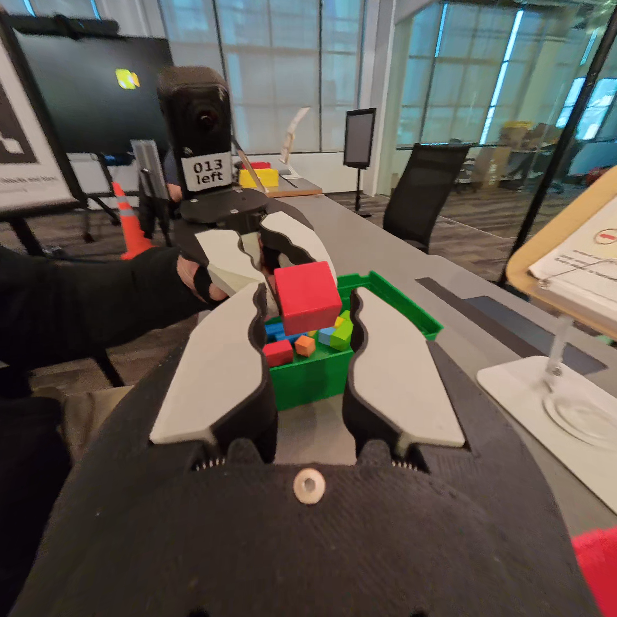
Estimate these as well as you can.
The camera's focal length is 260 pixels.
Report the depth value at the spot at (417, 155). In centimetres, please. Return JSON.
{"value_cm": 140.5}

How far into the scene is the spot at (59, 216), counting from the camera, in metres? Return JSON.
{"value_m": 3.855}

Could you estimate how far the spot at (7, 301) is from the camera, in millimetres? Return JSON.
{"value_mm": 294}

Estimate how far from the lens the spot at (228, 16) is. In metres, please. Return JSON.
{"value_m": 3.593}

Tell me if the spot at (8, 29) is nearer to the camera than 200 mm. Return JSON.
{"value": false}

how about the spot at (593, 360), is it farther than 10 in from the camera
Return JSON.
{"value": true}

